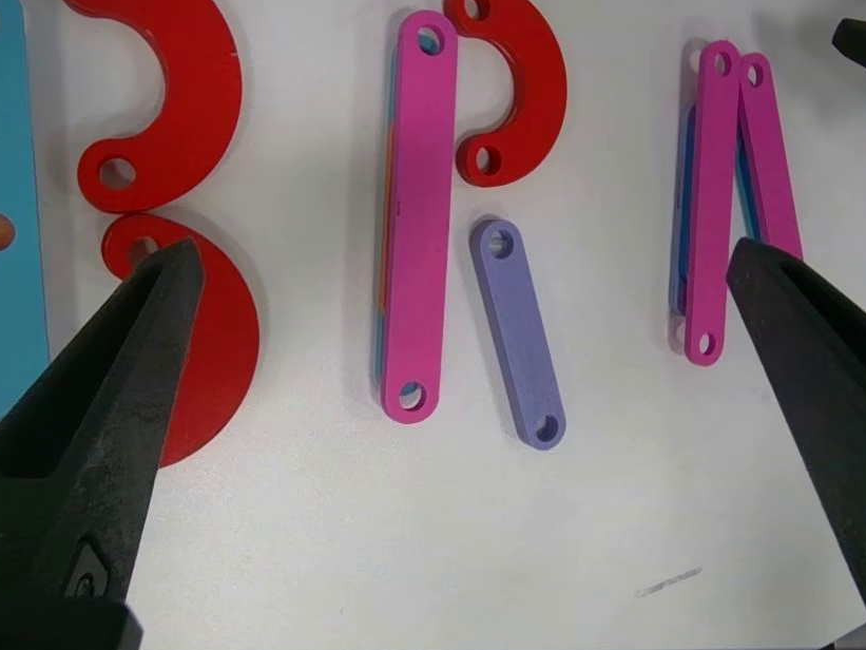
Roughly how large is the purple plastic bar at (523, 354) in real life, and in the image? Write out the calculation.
Physical size ≈ 8.7 cm
Endpoints: (490, 220), (547, 449)
Size in pixels = √((547 - 490)² + (449 - 220)²) = 236 px
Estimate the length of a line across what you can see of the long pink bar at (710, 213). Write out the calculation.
Physical size ≈ 13.0 cm
Endpoints: (700, 364), (722, 40)
Size in pixels = √((722 - 700)² + (364 - 40)²) = 325 px
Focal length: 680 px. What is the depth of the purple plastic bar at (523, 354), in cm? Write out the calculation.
Distance from the camera = focal length × physical size / size in pixels = 680 × 8.7 / 236 = 25.1 cm
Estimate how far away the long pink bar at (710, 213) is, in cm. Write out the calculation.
Distance from the camera = focal length × physical size / size in pixels = 680 × 13.0 / 325 = 27.2 cm
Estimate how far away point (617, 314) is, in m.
0.271
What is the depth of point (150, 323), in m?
0.096
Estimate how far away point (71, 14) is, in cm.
17.8
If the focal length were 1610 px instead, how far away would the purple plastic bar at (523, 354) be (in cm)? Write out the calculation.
Distance from the camera = focal length × physical size / size in pixels = 1610 × 8.7 / 236 = 59.4 cm
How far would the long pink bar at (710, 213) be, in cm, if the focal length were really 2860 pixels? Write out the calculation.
Distance from the camera = focal length × physical size / size in pixels = 2860 × 13.0 / 325 = 114.4 cm
